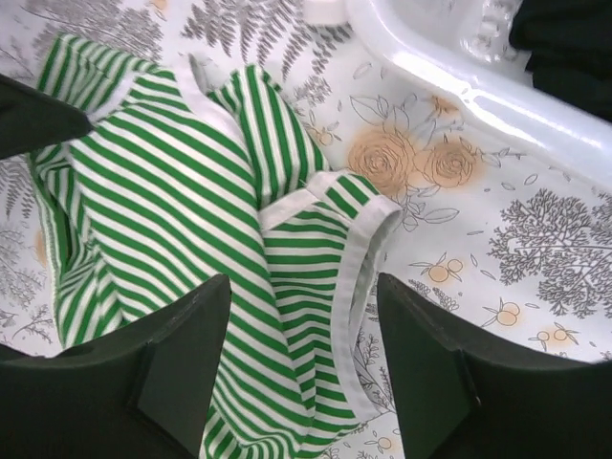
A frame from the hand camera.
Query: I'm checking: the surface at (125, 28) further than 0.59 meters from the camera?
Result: No
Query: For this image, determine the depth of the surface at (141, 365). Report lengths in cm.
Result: Maybe 7.1 centimeters.
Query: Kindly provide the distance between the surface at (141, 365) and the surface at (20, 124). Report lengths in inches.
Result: approx 7.4 inches
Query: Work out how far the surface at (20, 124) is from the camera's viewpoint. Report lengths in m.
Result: I'd say 0.192 meters.
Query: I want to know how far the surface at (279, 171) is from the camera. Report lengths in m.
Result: Close to 0.211 meters.
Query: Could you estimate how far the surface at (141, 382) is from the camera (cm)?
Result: The camera is 7.1 centimeters from the surface at (141, 382).
